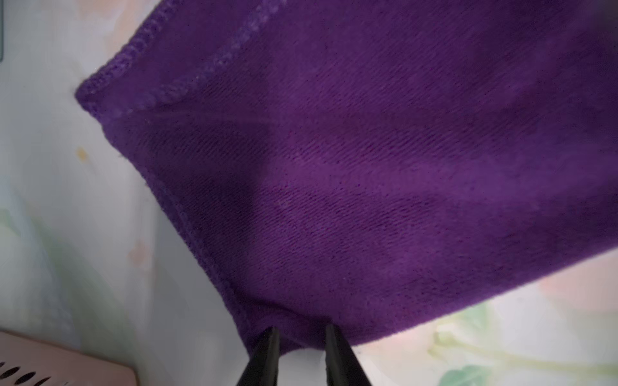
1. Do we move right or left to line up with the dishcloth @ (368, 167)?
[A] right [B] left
A
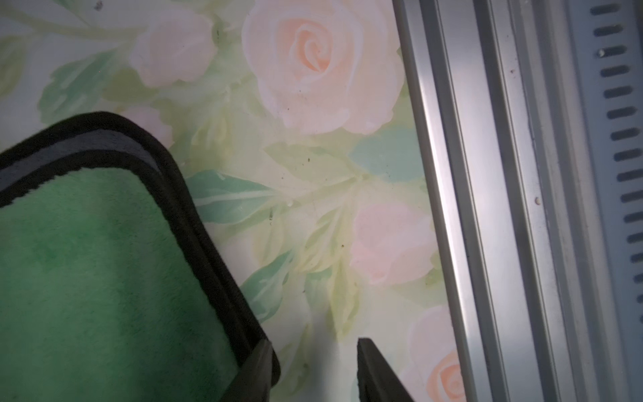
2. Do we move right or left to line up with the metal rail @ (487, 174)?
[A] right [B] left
A
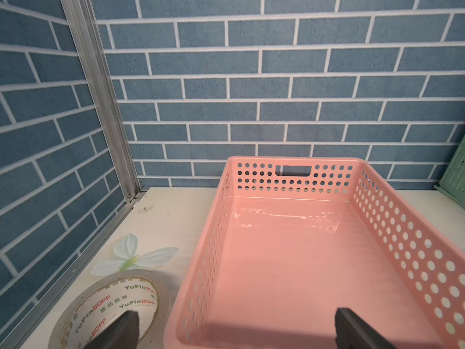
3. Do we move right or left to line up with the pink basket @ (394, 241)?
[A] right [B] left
A
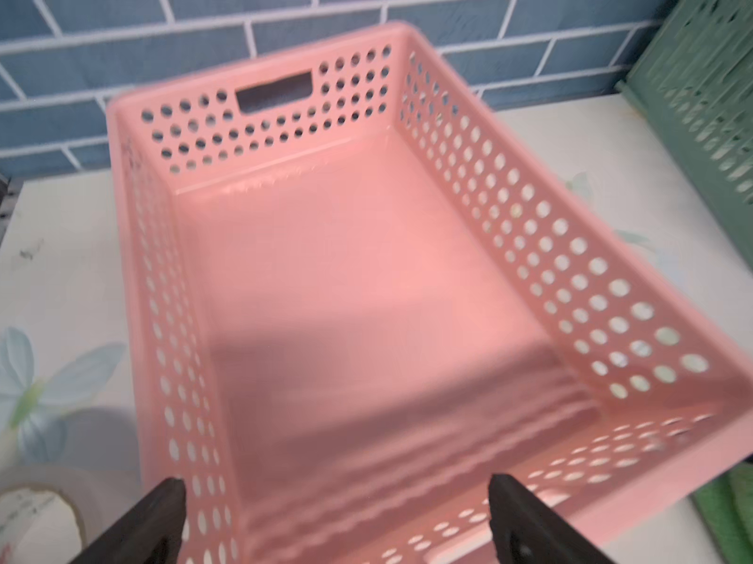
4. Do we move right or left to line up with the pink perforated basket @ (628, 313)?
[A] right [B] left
A
